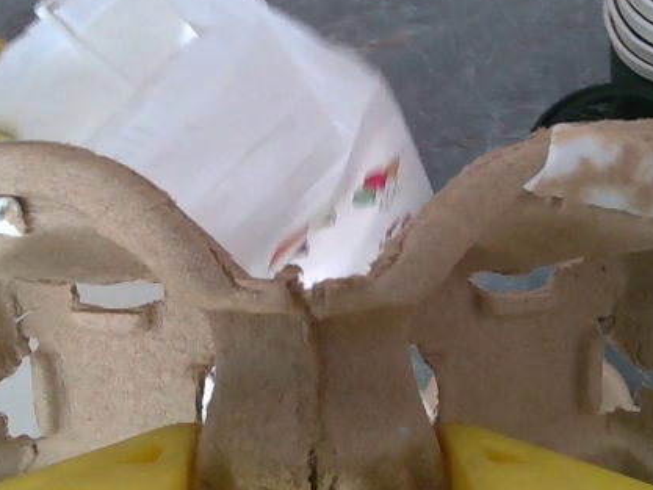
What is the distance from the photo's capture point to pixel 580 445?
12.1 cm

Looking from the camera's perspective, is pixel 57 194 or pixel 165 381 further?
pixel 165 381

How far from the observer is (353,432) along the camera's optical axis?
0.076 m

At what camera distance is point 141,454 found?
0.263ft

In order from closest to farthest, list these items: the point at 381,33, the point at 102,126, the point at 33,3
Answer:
the point at 102,126, the point at 381,33, the point at 33,3

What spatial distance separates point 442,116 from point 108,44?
0.282 metres

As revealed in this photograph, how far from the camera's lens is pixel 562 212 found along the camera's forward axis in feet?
0.271

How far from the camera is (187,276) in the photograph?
0.075 meters

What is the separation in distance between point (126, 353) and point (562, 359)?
0.268 feet

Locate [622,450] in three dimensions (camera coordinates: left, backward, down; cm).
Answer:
(-5.9, -12.3, 4.1)

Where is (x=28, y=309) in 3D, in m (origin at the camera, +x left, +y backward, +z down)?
(0.058, -0.118, 0.012)

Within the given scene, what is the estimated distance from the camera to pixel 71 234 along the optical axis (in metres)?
0.086

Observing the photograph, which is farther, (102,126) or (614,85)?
(614,85)

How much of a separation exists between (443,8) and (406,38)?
0.037m

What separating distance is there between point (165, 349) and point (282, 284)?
0.149ft

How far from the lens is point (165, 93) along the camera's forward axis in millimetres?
263

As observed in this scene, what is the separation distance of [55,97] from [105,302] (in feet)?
0.531

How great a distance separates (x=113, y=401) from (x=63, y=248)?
39mm

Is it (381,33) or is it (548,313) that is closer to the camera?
(548,313)

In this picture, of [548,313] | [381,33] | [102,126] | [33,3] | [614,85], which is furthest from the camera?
[33,3]

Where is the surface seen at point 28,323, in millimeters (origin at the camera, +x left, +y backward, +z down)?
(58, -120, 15)

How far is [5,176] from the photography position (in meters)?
0.079

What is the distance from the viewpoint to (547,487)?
0.072 meters
